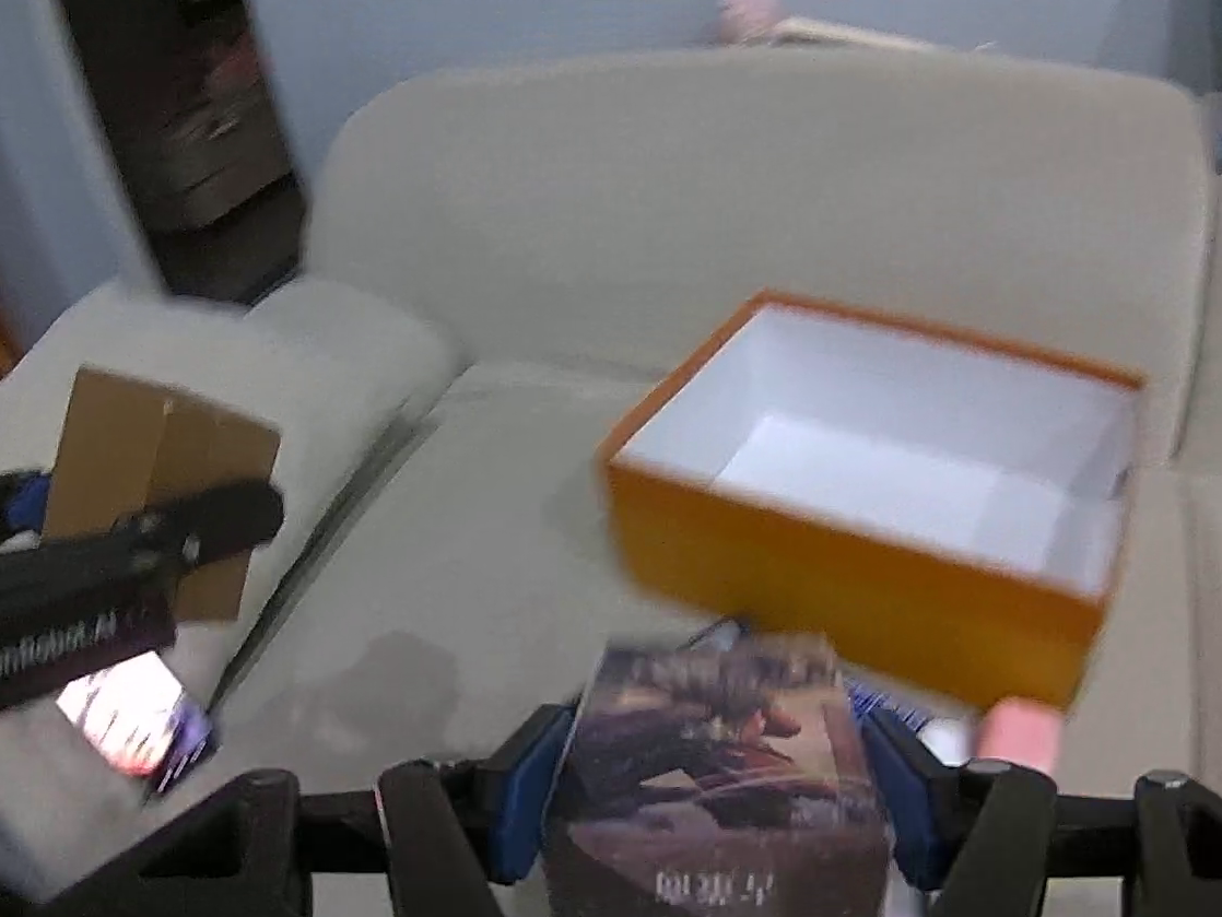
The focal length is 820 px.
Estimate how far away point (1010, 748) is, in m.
0.393
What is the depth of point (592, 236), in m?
0.732
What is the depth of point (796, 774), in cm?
11.8
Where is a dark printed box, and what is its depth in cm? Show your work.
Pixel: (720, 778)
Opposite edges: (556, 789), (873, 781)
Size in pixels = sqrt((873 - 556)^2 + (789 - 781)^2) = 317 px
Real size: about 4.6 cm
Depth = focal length * real size / size in pixels = 820 * 4.6 / 317 = 11.9 cm
